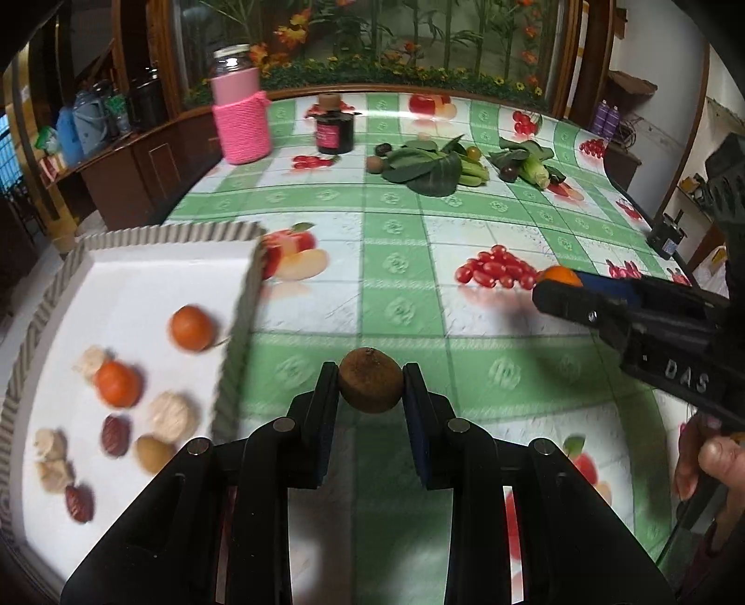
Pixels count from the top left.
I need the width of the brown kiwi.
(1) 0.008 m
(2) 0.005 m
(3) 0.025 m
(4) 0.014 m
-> 3
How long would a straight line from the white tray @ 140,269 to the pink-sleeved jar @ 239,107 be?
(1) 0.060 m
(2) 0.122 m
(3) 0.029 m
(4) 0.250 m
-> 4
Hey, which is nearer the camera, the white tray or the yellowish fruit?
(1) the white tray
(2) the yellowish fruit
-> 2
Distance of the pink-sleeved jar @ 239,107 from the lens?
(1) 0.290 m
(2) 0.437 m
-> 1
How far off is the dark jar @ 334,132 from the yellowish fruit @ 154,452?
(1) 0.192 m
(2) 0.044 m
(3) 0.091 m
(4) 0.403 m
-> 4
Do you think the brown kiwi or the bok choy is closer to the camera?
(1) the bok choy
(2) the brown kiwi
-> 2
